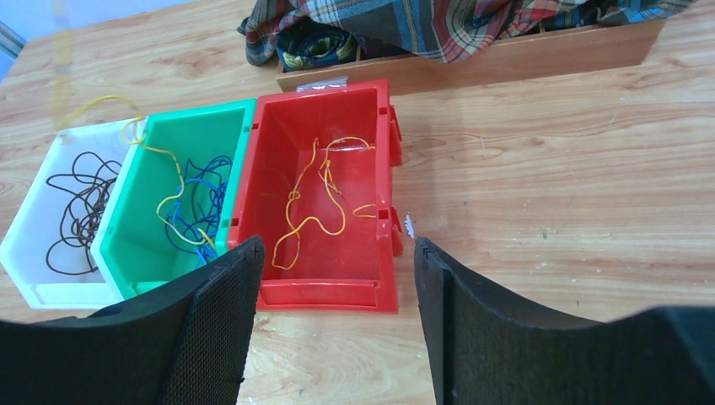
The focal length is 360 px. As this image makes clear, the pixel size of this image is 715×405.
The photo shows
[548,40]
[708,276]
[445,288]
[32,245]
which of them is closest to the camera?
[445,288]

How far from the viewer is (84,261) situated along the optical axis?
1.283ft

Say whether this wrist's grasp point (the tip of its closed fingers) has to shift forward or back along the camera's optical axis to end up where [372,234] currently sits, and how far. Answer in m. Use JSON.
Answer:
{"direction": "forward", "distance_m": 0.174}

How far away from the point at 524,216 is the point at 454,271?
222 millimetres

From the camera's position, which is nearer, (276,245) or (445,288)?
(445,288)

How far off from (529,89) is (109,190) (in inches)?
18.62

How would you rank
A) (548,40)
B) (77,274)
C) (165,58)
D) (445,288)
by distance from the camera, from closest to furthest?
(445,288) < (548,40) < (77,274) < (165,58)

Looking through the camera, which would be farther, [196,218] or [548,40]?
[196,218]

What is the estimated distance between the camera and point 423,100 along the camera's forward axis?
376 millimetres

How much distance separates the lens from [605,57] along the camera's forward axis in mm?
325

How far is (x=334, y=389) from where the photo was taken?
0.277 meters

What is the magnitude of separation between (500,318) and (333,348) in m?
0.247

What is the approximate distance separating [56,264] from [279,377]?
26.6 cm

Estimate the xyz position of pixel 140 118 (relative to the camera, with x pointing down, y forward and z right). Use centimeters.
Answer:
(-8.2, 35.9, -21.4)

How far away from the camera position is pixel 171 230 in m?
0.361

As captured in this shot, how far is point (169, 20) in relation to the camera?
0.582 meters

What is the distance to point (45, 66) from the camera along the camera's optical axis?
0.625 m

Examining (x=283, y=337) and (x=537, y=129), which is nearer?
(x=283, y=337)

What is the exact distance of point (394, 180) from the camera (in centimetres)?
34.4

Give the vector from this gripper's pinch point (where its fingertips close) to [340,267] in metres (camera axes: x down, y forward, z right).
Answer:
(0.039, 0.168, -0.006)

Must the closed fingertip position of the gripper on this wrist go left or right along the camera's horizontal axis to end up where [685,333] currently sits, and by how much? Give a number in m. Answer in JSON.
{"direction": "right", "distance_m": 0.036}

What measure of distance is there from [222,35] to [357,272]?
0.420 m

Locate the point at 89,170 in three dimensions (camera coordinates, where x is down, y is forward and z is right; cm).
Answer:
(-3.4, 40.4, -29.8)

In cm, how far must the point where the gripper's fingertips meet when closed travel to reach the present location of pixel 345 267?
17.1

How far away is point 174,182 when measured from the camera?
37.1cm

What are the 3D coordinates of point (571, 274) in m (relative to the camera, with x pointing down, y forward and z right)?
(0.055, 0.269, 0.162)

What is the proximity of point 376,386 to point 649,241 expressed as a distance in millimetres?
229
